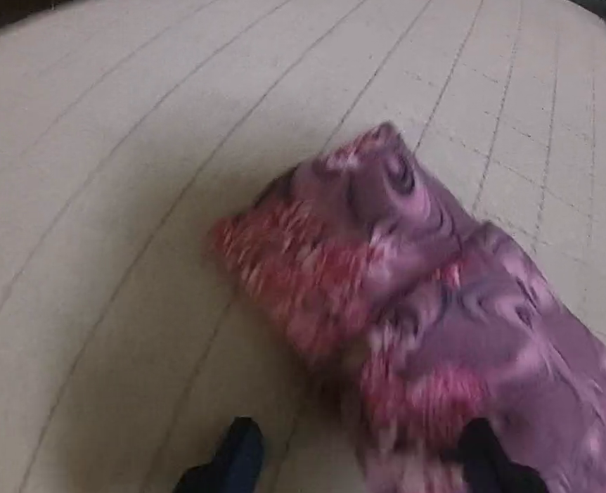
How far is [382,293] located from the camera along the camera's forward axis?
133mm

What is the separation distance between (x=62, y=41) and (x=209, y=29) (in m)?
0.087

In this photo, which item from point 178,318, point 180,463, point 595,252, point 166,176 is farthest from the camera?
point 595,252

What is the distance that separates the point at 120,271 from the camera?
0.144m

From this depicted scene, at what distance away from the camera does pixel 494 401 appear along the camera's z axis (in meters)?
0.115

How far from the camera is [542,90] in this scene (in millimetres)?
246

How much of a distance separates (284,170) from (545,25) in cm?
29.3

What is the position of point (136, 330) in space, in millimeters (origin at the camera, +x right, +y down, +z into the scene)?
(-56, 26, 135)

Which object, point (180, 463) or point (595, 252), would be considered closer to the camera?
point (180, 463)

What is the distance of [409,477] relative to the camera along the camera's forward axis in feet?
0.354

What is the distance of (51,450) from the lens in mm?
111

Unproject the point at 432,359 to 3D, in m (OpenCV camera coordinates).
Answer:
(0.038, 0.033, 0.120)

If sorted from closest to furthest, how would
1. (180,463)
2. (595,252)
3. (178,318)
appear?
(180,463), (178,318), (595,252)

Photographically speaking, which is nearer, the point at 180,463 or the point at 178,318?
the point at 180,463

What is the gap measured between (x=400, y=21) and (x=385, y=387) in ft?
0.768

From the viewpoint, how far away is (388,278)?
0.444 feet

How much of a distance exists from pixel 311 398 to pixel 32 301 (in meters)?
0.106

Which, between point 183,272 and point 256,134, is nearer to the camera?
point 183,272

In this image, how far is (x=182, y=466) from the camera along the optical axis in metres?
0.116

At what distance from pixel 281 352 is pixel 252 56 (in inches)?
6.00

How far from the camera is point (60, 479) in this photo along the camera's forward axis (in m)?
0.107

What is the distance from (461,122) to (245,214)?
0.426 ft

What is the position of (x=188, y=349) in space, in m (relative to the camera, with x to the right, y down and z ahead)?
(-0.038, 0.033, 0.135)
